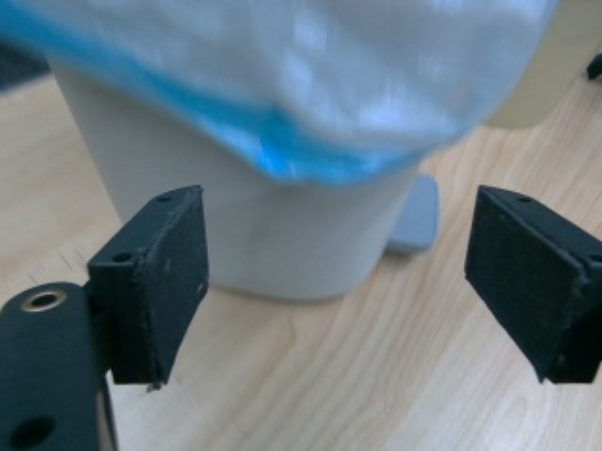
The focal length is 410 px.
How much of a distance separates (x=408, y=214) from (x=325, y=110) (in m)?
0.17

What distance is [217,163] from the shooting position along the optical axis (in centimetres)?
17.0

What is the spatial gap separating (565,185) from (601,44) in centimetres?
12.6

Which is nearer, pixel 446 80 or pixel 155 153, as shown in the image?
pixel 446 80

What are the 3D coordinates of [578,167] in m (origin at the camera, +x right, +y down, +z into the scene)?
(0.253, -0.053, 0.364)

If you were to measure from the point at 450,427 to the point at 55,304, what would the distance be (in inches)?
8.39

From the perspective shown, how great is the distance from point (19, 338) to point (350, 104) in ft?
0.32

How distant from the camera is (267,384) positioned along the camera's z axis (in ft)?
0.74

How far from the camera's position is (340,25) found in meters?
0.11

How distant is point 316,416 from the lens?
21.7cm

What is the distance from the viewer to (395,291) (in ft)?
0.88

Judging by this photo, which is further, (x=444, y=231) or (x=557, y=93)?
(x=557, y=93)

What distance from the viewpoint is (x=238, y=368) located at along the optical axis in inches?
9.08

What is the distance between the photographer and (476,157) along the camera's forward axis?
1.193ft

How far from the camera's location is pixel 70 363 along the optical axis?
0.06m

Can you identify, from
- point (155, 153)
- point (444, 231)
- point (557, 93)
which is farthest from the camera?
point (557, 93)

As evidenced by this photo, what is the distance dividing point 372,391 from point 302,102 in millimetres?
173

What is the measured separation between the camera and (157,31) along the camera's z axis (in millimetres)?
112

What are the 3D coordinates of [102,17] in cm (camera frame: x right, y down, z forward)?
(-5.5, -5.8, 11.5)

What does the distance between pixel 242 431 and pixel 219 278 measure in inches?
3.36

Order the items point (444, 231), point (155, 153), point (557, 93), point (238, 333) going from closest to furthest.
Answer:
point (155, 153) < point (238, 333) < point (444, 231) < point (557, 93)

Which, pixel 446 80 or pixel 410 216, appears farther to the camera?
pixel 410 216

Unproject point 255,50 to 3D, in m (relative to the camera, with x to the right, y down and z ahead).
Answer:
(-0.012, -0.047, 0.110)
